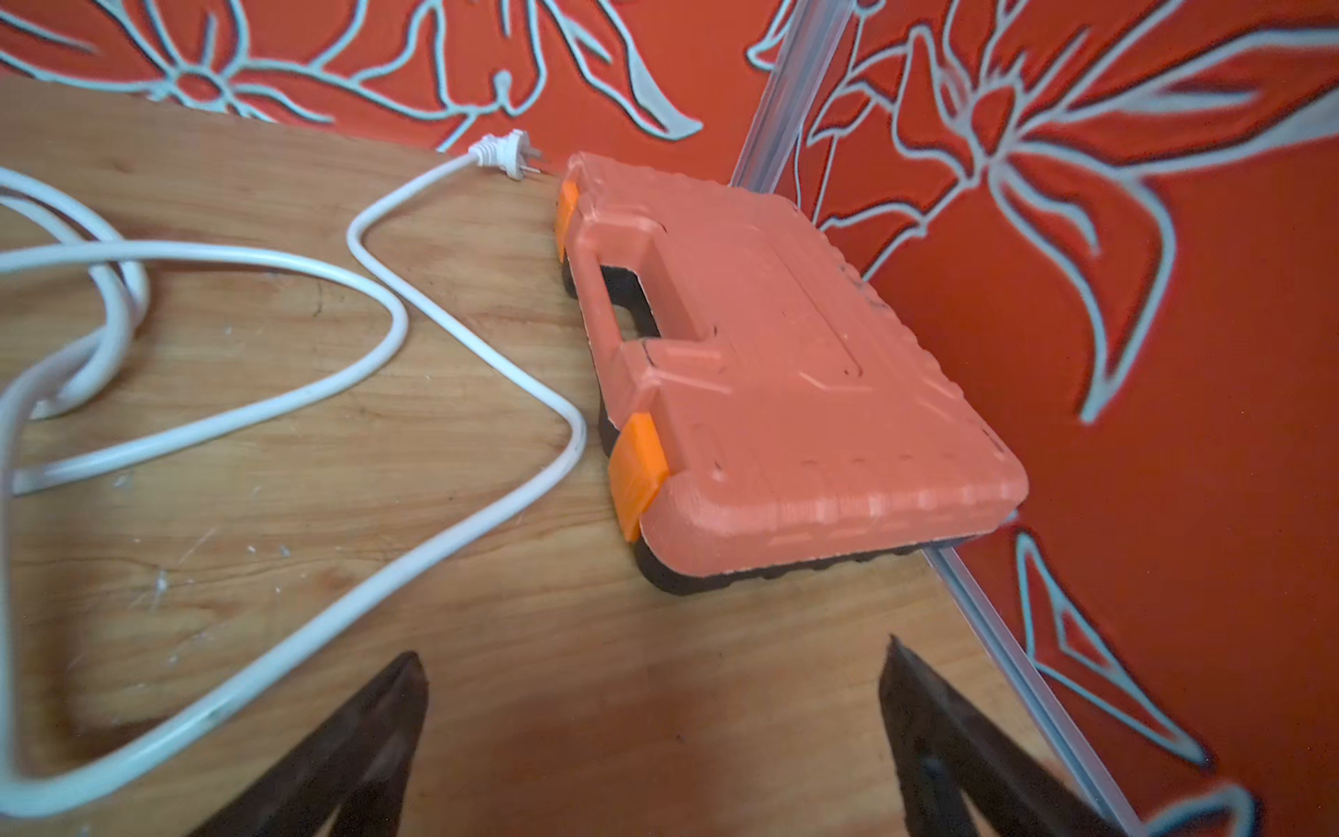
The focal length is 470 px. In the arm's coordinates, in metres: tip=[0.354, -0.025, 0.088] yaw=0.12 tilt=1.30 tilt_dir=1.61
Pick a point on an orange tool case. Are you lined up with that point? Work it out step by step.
Orange tool case: at (782, 376)
Where the gripper would land if it went straight down: (591, 766)
Offset right in the picture ≈ 0.059 m
Offset up in the picture ≈ 0.126 m
Picture right, in the arm's axes = (cos(yaw), sin(yaw)) = (cos(0.12), sin(0.12)) = (0.993, 0.120)
Picture up, in the arm's axes = (-sin(yaw), cos(yaw)) = (-0.120, 0.993)
Move = offset right * picture right + offset up * picture up = 0.059 * (0.993, 0.120) + 0.126 * (-0.120, 0.993) = (0.043, 0.132) m
Target = tip + move = (0.354, -0.025) + (0.043, 0.132) = (0.397, 0.107) m
Distance to move = sqrt(0.043^2 + 0.132^2) = 0.139 m
Lined up (within 0.02 m)? 0.139 >= 0.02, so no
